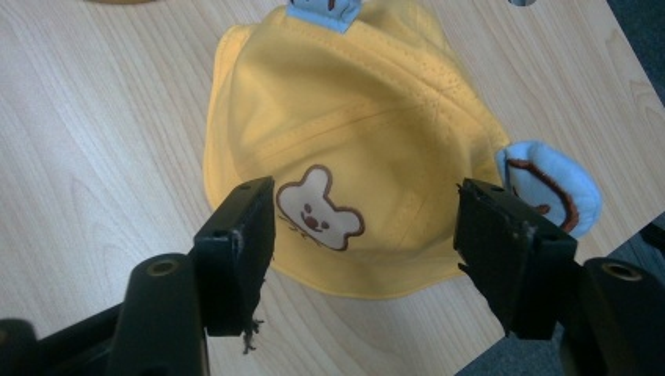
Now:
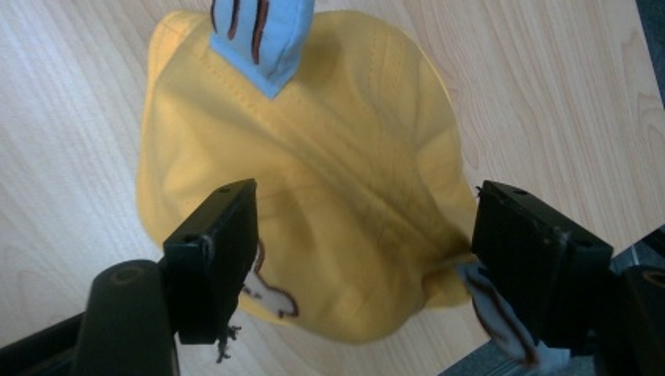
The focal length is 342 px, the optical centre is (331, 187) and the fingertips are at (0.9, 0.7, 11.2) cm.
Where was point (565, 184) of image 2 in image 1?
[578, 160]
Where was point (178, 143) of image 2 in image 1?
[254, 102]
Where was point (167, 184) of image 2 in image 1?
[244, 137]
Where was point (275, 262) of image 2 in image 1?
[341, 188]
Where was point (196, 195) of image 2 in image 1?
[271, 136]
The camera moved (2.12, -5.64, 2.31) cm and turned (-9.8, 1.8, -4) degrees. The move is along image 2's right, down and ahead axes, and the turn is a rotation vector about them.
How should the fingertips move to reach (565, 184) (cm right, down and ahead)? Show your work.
In image 1: (578, 160)
Lens distortion: small
With the camera's turn undone = (578, 160) rotated by (9.8, -1.8, 4) degrees = (571, 118)
Disparity in y = 118 - 184 = -66 px
Pixels from centre = 118 - 187 = -69 px
Depth = (focal length × move down - pixels from centre × move ahead) / disparity = (342 × (-5.64) - (-69) × 2.31) / (-66) = (-1928.88 - (-159.39)) / (-66) = -1769.49 / (-66) = 26.8 cm
Right of the camera ≈ 18.5 cm
Down from the camera ≈ -0.3 cm
From the fingertips = (right, down, depth) - fingertips = (18.5, -0.3, 26.8) - (0.9, 0.7, 11.2) = (17.6, -1.0, 15.6) cm
Would the fingertips close on that exact spot? no
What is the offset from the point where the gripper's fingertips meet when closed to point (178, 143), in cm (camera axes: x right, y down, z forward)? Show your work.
In image 1: (254, 102)
Lens distortion: small
With the camera's turn undone = (254, 102) rotated by (9.8, -1.8, 4) degrees = (246, 29)
Disparity in y = 29 - 143 = -114 px
Pixels from centre = 29 - 187 = -158 px
Depth = (focal length × move down - pixels from centre × move ahead) / disparity = (342 × (-5.64) - (-158) × 2.31) / (-114) = (-1928.88 - (-364.98)) / (-114) = -1563.9 / (-114) = 13.7 cm
Right of the camera = (x - centre x) × depth / focal length = (178 - 331) × 13.7 / 342 = -6.1 cm
Down from the camera = (y - centre y) × depth / focal length = (143 - 187) × 13.7 / 342 = -1.8 cm
From the fingertips = (right, down, depth) - fingertips = (-6.1, -1.8, 13.7) - (0.9, 0.7, 11.2) = (-7.0, -2.5, 2.5) cm
Would the fingertips close on that exact spot? no
